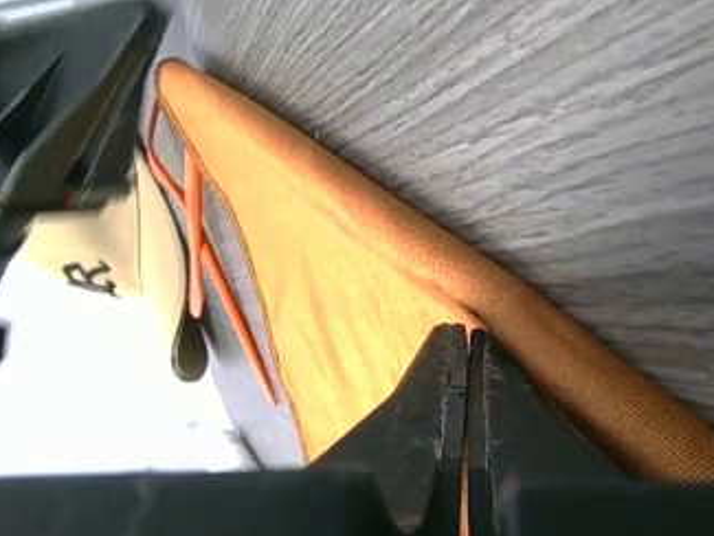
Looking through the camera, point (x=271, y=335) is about 14.8 inches away.
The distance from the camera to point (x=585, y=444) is 3.5 inches.
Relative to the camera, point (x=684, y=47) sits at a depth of 3.2 inches.
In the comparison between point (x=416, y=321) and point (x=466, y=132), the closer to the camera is point (x=466, y=132).
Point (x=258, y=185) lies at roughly 10.6 inches from the camera.
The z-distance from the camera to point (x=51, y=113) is 13.2 inches.
